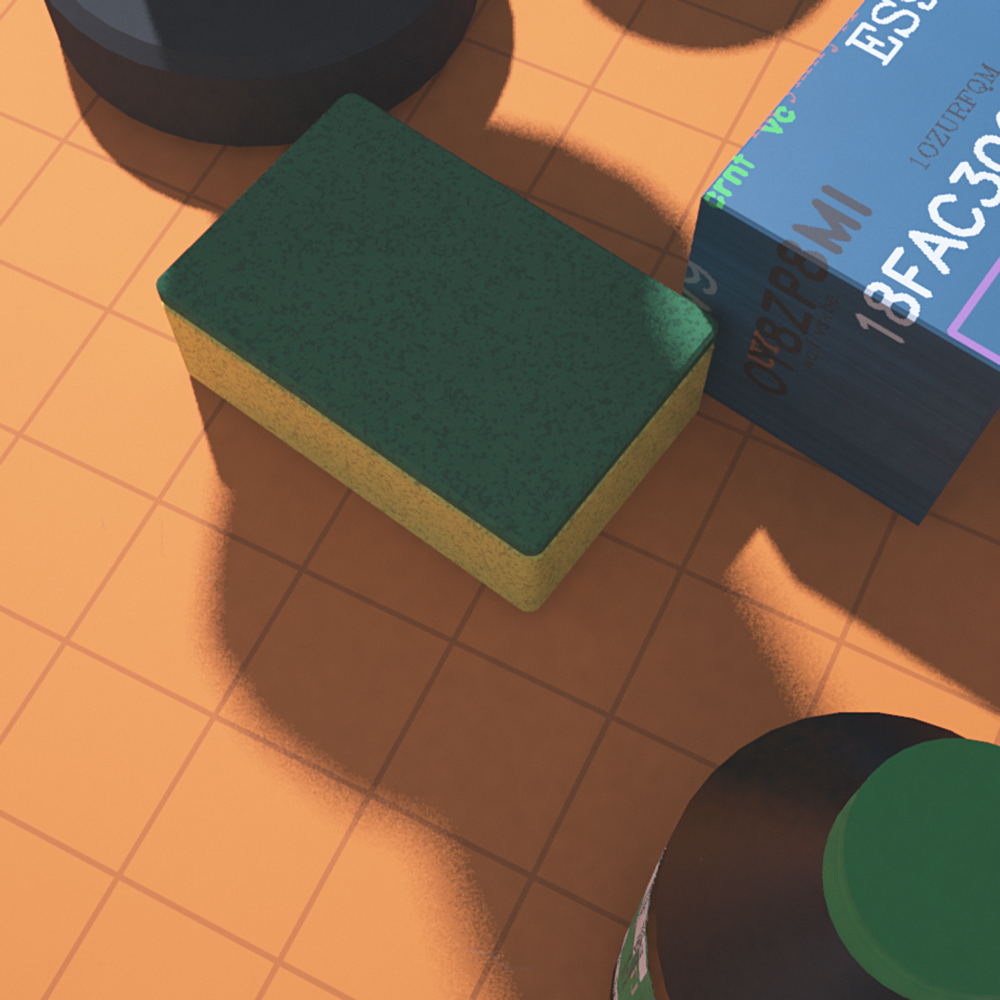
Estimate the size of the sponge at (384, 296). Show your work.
True size: about 11.6 cm
Opposite edges: (241, 195), (641, 480)
Size in the image = sqrt((641 - 241)^2 + (480 - 195)^2) = 491 px
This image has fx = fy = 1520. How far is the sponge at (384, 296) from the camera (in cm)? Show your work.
Depth = focal length * true size / size in the image = 1520 * 11.6 / 491 = 35.9 cm
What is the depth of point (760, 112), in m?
0.419
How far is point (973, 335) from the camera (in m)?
0.303
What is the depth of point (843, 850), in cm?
17.9
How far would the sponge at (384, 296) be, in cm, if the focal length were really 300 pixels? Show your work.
Depth = focal length * true size / size in the image = 300 * 11.6 / 491 = 7.1 cm
